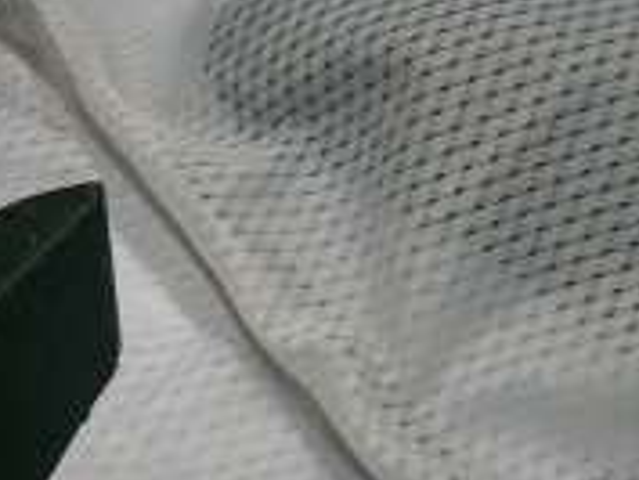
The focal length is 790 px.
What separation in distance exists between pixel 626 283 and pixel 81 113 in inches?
7.14

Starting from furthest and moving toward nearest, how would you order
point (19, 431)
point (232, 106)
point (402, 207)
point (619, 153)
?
point (232, 106)
point (402, 207)
point (619, 153)
point (19, 431)

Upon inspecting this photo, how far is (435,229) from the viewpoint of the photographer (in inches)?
8.25

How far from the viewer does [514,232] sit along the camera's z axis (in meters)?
0.202

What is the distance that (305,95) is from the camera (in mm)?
235

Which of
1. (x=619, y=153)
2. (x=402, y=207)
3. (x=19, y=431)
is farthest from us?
(x=402, y=207)

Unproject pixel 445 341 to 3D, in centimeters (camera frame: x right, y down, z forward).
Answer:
(3.5, 2.7, 21.3)

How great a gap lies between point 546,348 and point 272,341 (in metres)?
0.075

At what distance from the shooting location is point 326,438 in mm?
211

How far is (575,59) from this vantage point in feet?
0.638

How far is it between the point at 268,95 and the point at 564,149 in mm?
95

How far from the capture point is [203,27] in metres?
0.270

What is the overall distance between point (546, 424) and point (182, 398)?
97 millimetres

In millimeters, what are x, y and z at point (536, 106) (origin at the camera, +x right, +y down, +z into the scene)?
(56, -35, 197)

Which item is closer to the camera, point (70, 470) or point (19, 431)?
point (19, 431)

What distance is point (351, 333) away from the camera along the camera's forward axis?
0.228 meters

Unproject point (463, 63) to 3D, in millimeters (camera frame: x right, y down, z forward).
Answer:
(39, -48, 206)

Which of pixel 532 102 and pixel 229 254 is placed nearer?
pixel 532 102

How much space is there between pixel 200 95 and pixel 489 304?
0.120 m

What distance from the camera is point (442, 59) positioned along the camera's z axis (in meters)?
0.209

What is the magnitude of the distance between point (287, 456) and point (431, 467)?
3.8 centimetres

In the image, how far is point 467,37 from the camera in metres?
0.207

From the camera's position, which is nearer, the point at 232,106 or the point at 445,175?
the point at 445,175
